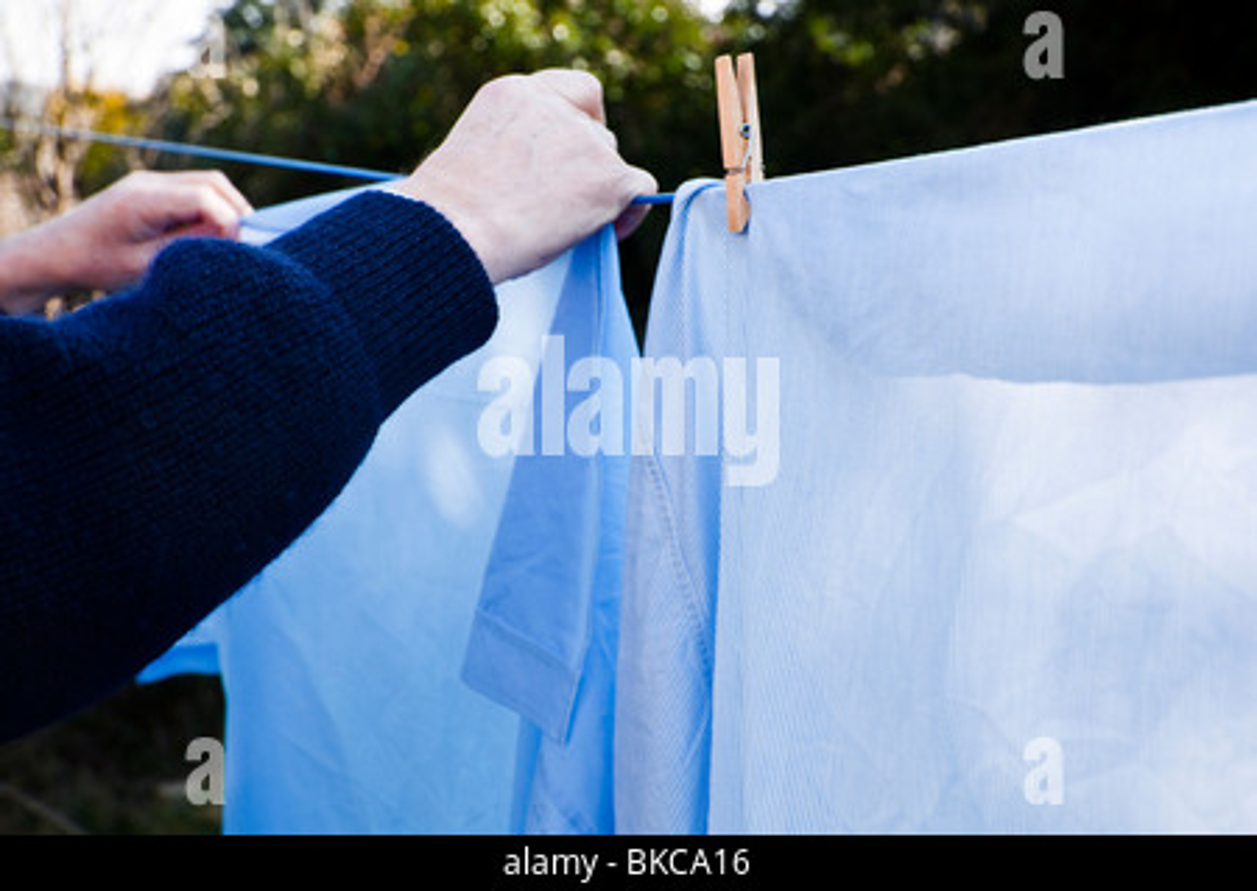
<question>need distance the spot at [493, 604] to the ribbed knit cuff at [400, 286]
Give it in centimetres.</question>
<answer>It's about 29.2 cm.</answer>
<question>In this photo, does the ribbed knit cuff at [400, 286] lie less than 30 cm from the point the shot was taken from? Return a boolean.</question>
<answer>false</answer>
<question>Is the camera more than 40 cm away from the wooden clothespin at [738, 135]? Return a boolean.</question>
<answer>true</answer>
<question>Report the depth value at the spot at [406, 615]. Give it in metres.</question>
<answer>The spot at [406, 615] sits about 1.076 m away.</answer>
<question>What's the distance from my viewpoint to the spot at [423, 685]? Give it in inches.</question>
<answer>Around 42.5 in.</answer>
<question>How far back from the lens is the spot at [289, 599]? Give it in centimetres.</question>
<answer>Estimated at 111.6 cm.</answer>
